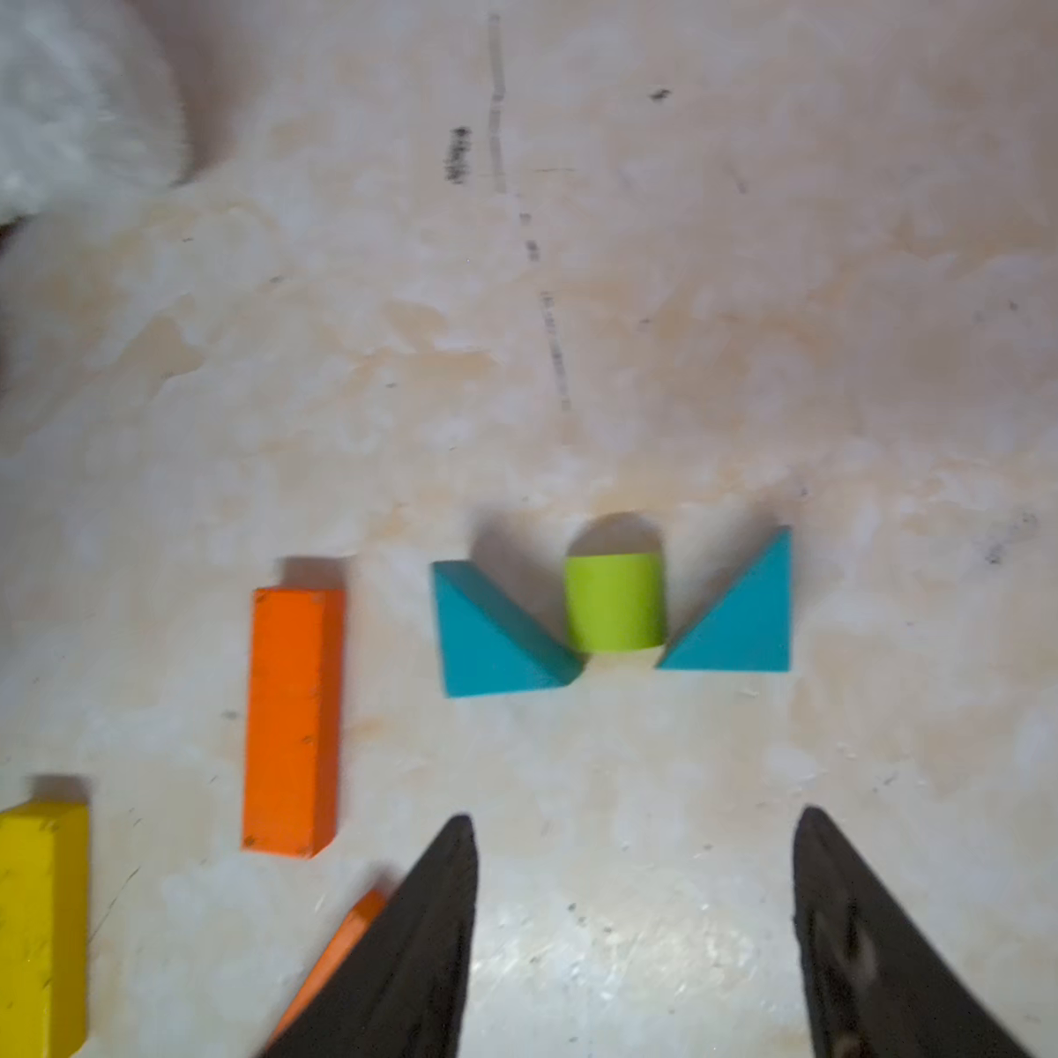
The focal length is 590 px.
[request] Which of the lime cylinder near <614, 585> or the yellow bar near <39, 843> would a wiper moving upward from the image's bottom border reach sooner?
[reply] The yellow bar.
[request] If the orange block near <297, 619> were shoved to the right across the picture, would it head toward the middle or the edge?
[reply] The middle.
[request] Would a person facing the camera see the yellow bar to the right of the orange block near <297, 619>?
[reply] Yes.
[request] If you tore the picture into two strips with a vertical tear separating the lime cylinder near <614, 585> from the yellow bar, which strip would the yellow bar be on, the left or right strip?
[reply] Left.
[request] Picture a shutter sliding up over the image from the bottom. Which gets covered first: the lime cylinder near <614, 585> or the yellow bar?
[reply] The yellow bar.
